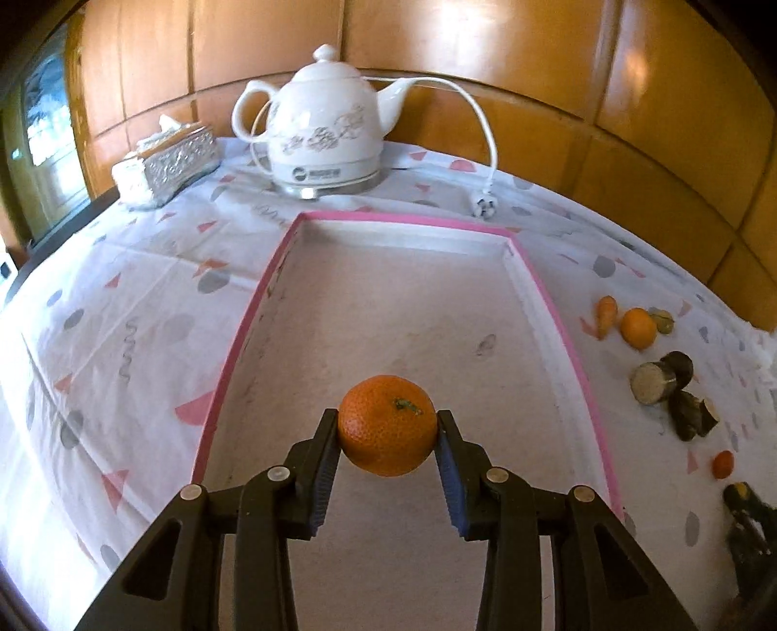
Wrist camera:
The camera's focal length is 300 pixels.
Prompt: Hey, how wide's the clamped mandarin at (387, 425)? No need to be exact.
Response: 0.04 metres

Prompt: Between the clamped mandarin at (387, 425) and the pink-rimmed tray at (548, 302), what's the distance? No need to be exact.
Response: 0.15 metres

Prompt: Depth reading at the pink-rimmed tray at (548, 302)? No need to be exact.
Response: 0.18 metres

